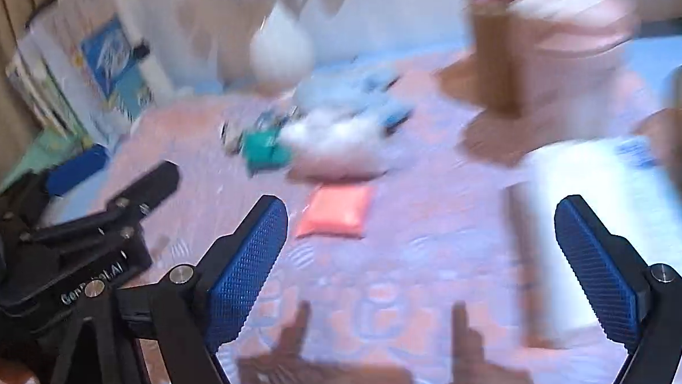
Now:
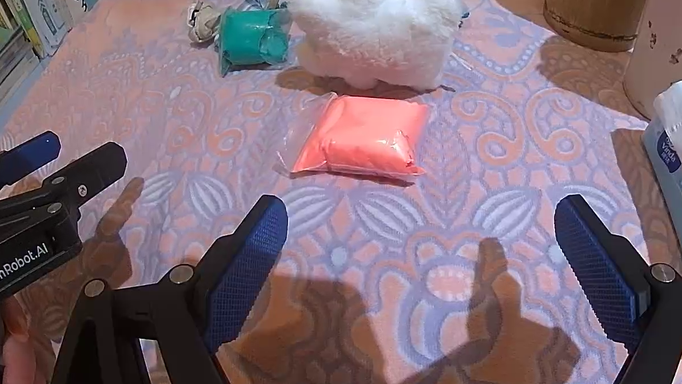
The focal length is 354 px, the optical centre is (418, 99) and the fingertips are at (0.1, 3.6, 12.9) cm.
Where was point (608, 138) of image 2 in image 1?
[498, 194]
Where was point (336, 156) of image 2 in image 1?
[318, 225]
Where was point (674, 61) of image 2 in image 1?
[544, 129]
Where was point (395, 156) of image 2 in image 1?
[348, 222]
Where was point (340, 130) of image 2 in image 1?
[318, 210]
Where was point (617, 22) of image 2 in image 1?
[515, 97]
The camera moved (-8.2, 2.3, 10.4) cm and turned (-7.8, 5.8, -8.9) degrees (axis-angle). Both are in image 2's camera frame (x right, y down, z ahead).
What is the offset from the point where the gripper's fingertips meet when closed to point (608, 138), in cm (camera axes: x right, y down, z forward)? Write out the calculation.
Same point in image 1: (498, 194)
Lens distortion: too large to triangulate
Depth ≈ 18.8 cm
Right of the camera ≈ 11.3 cm
Down from the camera ≈ 2.3 cm
Offset = (right, down, depth) − fingertips = (11.3, 2.3, 18.8) − (0.1, 3.6, 12.9) = (11.2, -1.3, 5.9) cm
Is that point where the fingertips would close? no
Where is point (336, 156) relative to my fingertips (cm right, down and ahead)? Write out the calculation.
Same point in image 1: (318, 225)
Lens distortion: too large to triangulate
Depth ≈ 16.3 cm
Right of the camera = (x − centre x) × depth / focal length = (336 − 418) × 16.3 / 354 = -3.8 cm
Down from the camera = (y − centre y) × depth / focal length = (156 − 99) × 16.3 / 354 = 2.6 cm
Offset = (right, down, depth) − fingertips = (-3.8, 2.6, 16.3) − (0.1, 3.6, 12.9) = (-3.9, -1.0, 3.4) cm
Is that point where the fingertips would close? no
